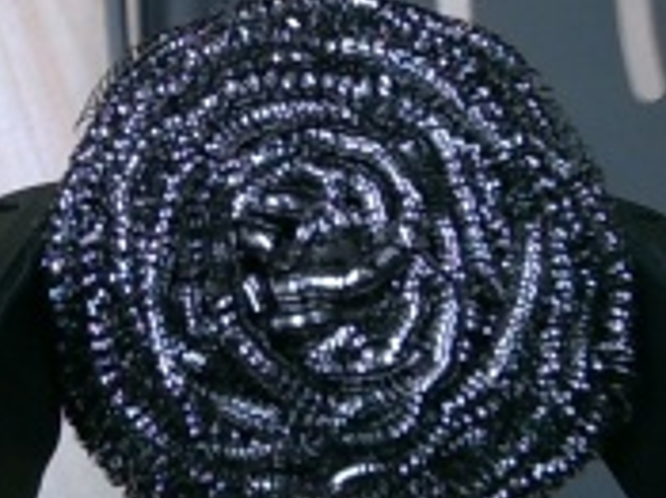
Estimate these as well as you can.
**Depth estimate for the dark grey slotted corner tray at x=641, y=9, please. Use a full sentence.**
From the viewpoint of this photo, the dark grey slotted corner tray at x=641, y=9 is 19.1 centimeters away.

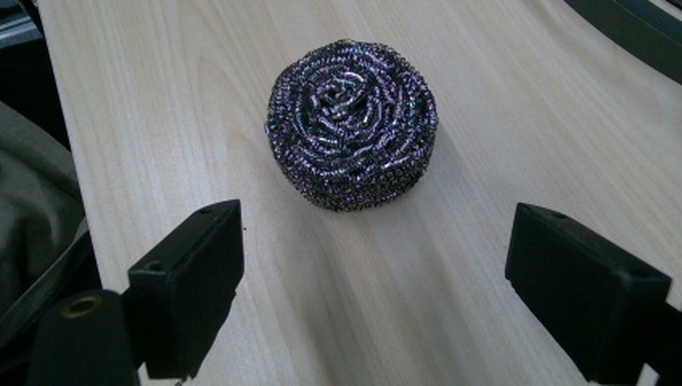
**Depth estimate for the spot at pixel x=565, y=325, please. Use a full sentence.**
From the viewpoint of this photo, the spot at pixel x=565, y=325 is 7.4 centimeters away.

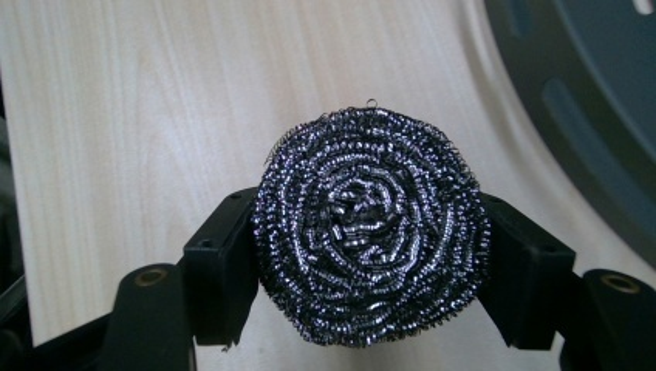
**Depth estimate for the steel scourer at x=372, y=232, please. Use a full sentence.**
From the viewpoint of this photo, the steel scourer at x=372, y=232 is 7.0 centimeters away.

